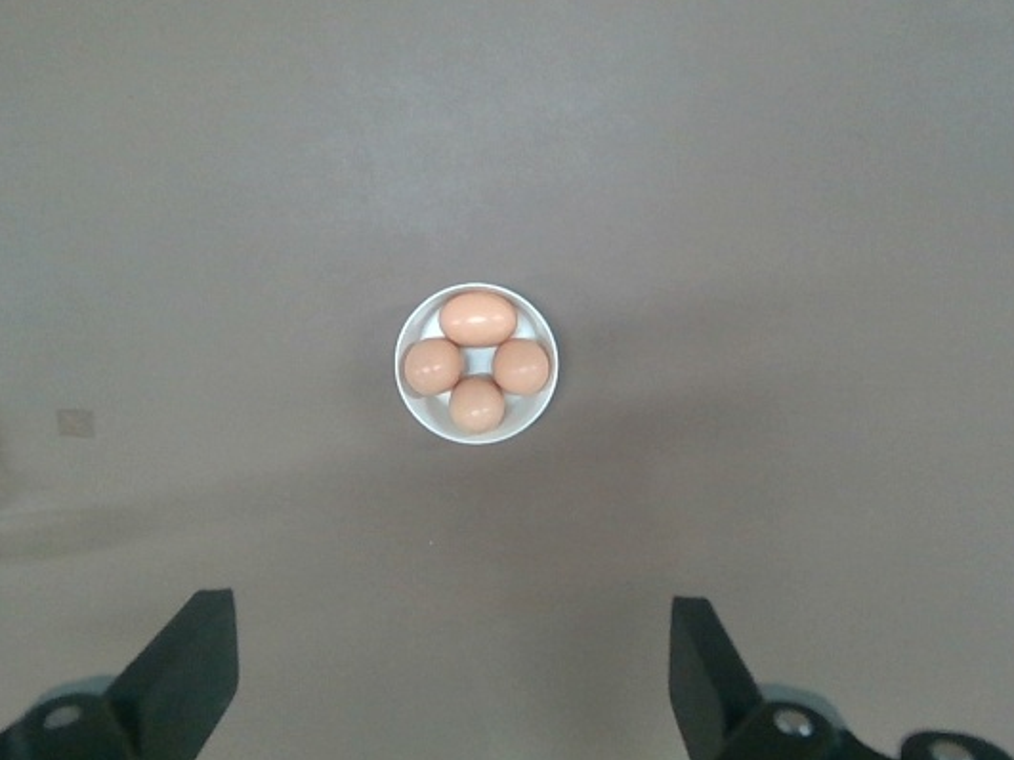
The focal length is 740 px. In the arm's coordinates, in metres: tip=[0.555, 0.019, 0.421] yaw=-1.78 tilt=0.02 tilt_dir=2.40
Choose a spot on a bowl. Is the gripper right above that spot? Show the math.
Bowl: pixel (476, 365)
Spot straight below the gripper: (494, 353)
Error right in the picture ~ -0.015 m
Error up in the picture ~ -0.012 m
Picture right, in the arm's axes = (cos(yaw), sin(yaw)) = (cos(-1.78), sin(-1.78)) = (-0.208, -0.978)
Picture up, in the arm's axes = (-sin(yaw), cos(yaw)) = (0.978, -0.208)
Move = error right * picture right + error up * picture up = -0.015 * (-0.208, -0.978) + (-0.012) * (0.978, -0.208) = (-0.009, 0.017) m
Target = tip + move = (0.555, 0.019) + (-0.009, 0.017) = (0.546, 0.036) m
Distance to move = sqrt((-0.009)**2 + 0.017**2) = 0.019 m
Lined up (within 0.02 m)? 0.019 < 0.02, so yes
